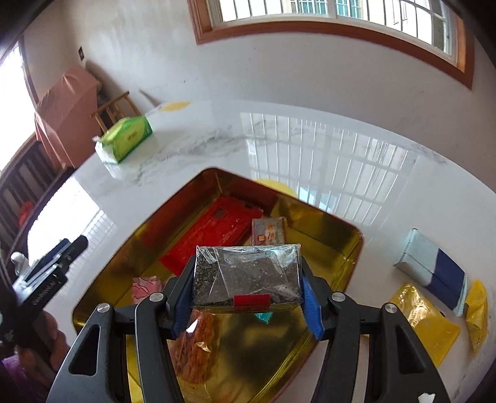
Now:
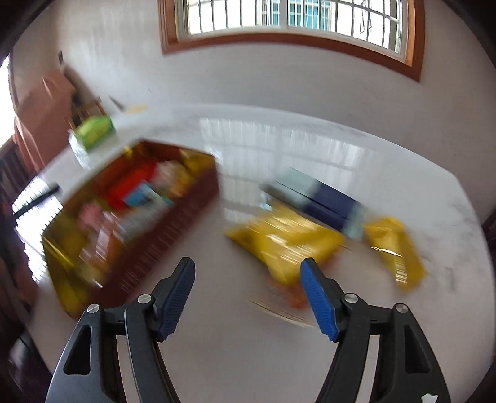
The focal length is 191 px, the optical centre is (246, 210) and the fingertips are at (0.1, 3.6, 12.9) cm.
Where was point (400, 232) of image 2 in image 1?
[485, 303]
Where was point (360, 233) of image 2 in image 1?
[462, 309]
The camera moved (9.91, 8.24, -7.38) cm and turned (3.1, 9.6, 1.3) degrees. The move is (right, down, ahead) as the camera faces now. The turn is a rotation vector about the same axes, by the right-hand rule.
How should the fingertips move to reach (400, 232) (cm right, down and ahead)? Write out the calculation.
Match in image 1: (485, 303)
Lens distortion: too large to triangulate
Depth ≈ 16.9 cm
Right of the camera ≈ 17.9 cm
Down from the camera ≈ 2.6 cm
From the fingertips = (right, down, depth) − fingertips = (17.9, 2.6, 16.9) − (0.1, 3.6, 12.9) = (17.8, -1.0, 4.0) cm
Would closing now pinch that exact spot? no
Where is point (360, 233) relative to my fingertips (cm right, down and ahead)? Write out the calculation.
Match in image 1: (462, 309)
Lens distortion: too large to triangulate
Depth ≈ 17.8 cm
Right of the camera ≈ 12.1 cm
Down from the camera ≈ 2.4 cm
From the fingertips = (right, down, depth) − fingertips = (12.1, 2.4, 17.8) − (0.1, 3.6, 12.9) = (12.0, -1.2, 4.9) cm
Would closing now pinch that exact spot? no
